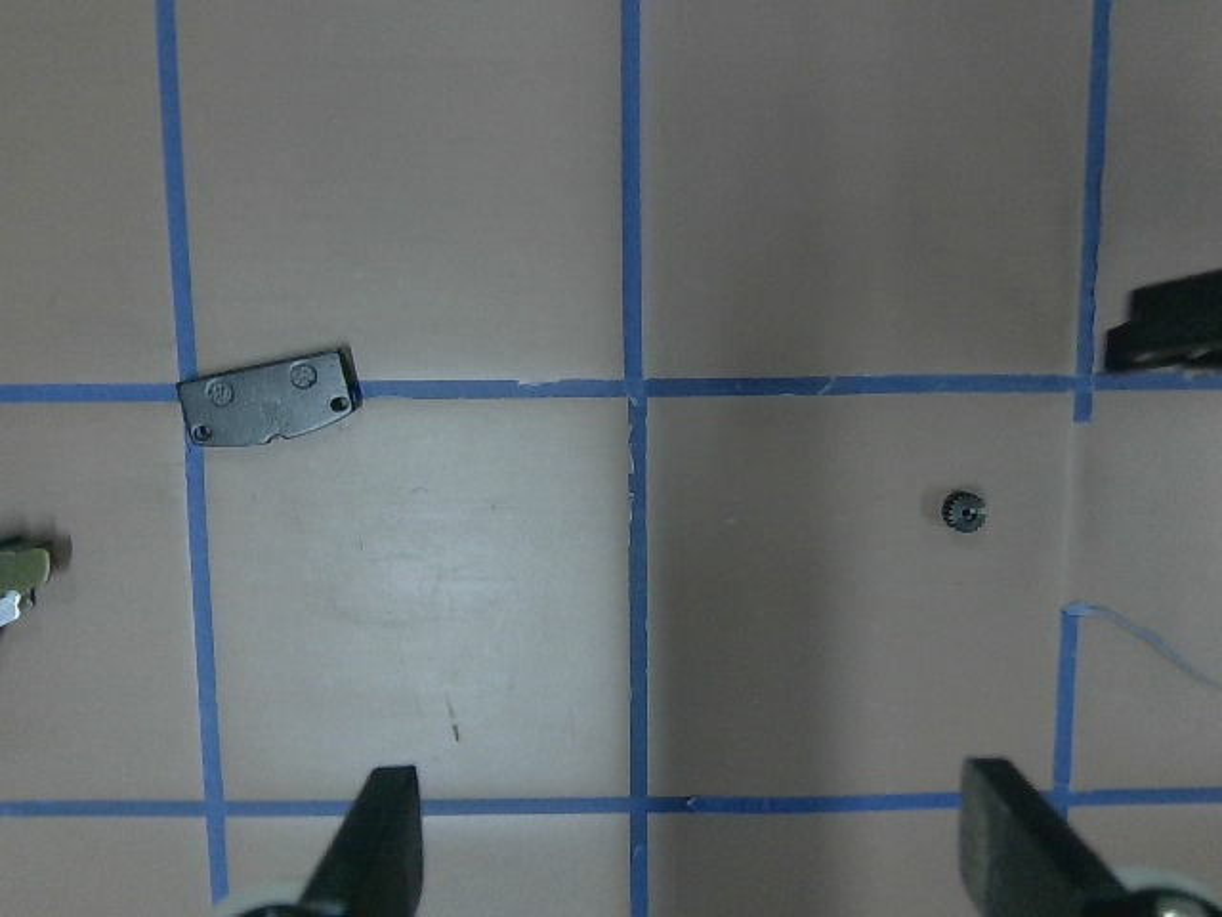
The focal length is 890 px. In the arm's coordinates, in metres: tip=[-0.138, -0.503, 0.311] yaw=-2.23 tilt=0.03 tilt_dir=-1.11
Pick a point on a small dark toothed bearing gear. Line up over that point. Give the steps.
Small dark toothed bearing gear: at (965, 511)
Spot straight below the gripper: (636, 513)
Offset right in the picture ≈ 0.179 m
Offset up in the picture ≈ -0.001 m
Picture right, in the arm's axes = (cos(yaw), sin(yaw)) = (cos(-2.23), sin(-2.23)) = (-0.612, -0.790)
Picture up, in the arm's axes = (-sin(yaw), cos(yaw)) = (0.790, -0.612)
Move = offset right × picture right + offset up × picture up = 0.179 × (-0.612, -0.790) + (-0.001) × (0.790, -0.612) = (-0.110, -0.141) m
Target = tip + move = (-0.138, -0.503) + (-0.110, -0.141) = (-0.248, -0.644) m
Distance to move = √((-0.110)² + (-0.141)²) = 0.179 m
Lined up to begin with (within 0.02 m)? 0.179 ≥ 0.02, so no
